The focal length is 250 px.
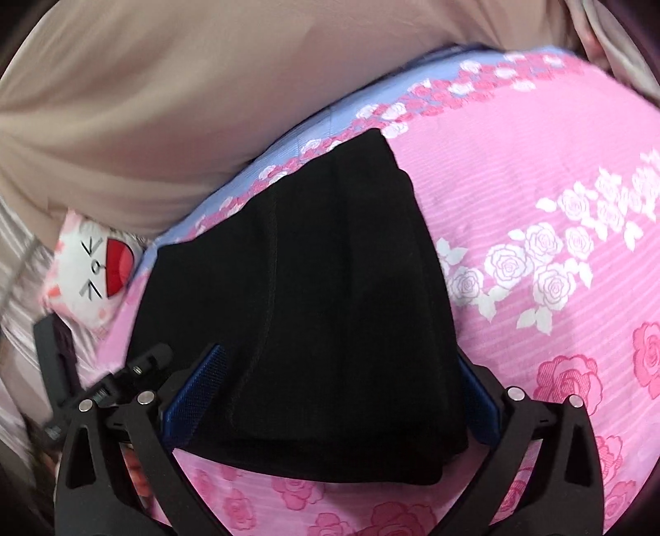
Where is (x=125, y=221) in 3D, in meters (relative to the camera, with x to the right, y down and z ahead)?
(-0.580, -0.136, 0.540)

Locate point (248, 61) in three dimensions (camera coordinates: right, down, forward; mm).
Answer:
(-110, -286, 248)

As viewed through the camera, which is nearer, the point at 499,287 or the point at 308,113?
the point at 499,287

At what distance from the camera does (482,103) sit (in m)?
0.19

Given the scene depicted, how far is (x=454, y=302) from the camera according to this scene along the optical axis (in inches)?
4.37

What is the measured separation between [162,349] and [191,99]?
347 mm

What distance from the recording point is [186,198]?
0.51 metres

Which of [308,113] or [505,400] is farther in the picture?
[308,113]

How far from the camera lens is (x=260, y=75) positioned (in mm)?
272

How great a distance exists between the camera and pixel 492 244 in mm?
115

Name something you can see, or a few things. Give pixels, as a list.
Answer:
- pants (313,289)

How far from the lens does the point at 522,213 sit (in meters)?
0.11

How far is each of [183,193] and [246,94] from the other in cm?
29.9

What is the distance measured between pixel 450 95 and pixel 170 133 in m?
0.43

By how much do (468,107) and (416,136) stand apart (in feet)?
0.26

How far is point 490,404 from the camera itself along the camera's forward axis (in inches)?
2.37

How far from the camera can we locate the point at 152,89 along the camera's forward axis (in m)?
0.24

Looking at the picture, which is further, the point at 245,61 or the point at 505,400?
the point at 245,61
